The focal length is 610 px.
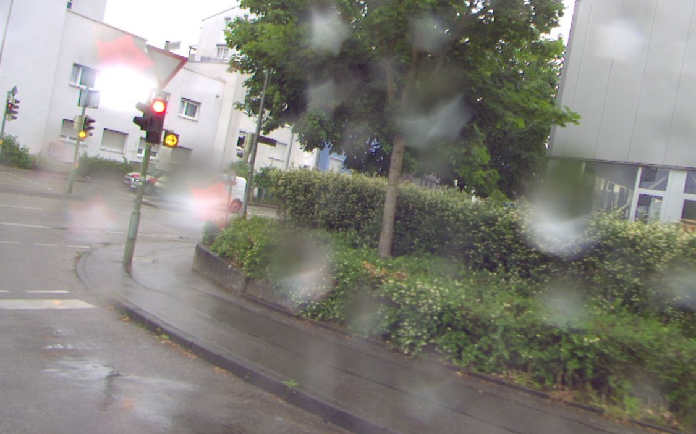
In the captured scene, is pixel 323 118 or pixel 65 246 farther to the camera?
pixel 323 118

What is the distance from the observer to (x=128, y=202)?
27983 millimetres

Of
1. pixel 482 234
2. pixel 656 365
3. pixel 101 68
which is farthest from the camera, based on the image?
pixel 101 68

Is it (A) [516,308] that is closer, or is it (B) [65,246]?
(A) [516,308]

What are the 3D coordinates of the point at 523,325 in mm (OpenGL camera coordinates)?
(1802, -1065, -6156)

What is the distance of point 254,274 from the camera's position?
31.2 feet

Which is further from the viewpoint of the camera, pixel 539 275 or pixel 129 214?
pixel 129 214

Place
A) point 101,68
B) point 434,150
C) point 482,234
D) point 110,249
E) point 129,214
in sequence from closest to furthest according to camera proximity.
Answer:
point 482,234 → point 110,249 → point 434,150 → point 129,214 → point 101,68

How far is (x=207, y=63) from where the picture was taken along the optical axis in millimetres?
48030

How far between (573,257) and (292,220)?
643cm

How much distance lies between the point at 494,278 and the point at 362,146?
9.29 metres

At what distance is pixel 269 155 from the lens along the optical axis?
49625 mm

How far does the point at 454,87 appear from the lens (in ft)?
28.7

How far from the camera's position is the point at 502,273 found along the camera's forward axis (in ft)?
25.4

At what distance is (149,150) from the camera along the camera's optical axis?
42.6 metres

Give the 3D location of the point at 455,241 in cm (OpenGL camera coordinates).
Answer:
(161, -35, -898)

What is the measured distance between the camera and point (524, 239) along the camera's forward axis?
26.1ft

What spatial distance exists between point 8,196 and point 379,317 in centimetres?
1939

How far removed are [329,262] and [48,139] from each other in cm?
3390

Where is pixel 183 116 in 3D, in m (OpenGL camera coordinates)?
(-11.65, 6.91, -44.42)

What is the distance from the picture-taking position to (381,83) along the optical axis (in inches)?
377

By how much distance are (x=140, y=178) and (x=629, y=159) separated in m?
25.4

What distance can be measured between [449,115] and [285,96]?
9.91 m
